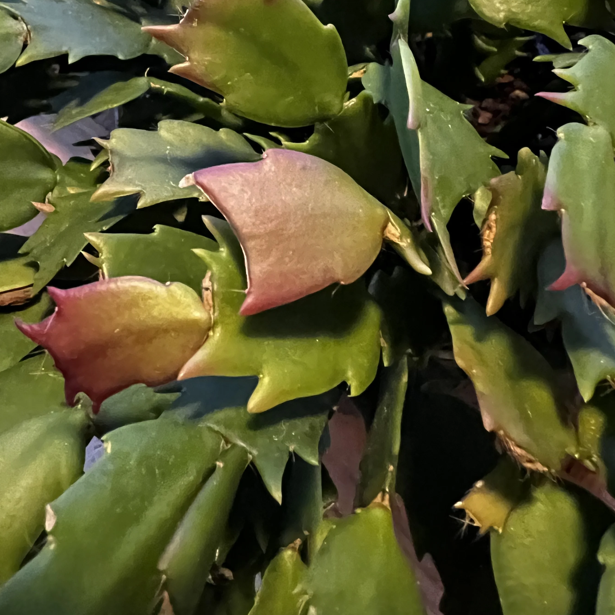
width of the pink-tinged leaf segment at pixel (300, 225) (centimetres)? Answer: 3
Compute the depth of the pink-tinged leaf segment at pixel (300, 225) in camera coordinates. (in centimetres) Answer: 16
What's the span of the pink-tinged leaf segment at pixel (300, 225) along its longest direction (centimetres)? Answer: 5
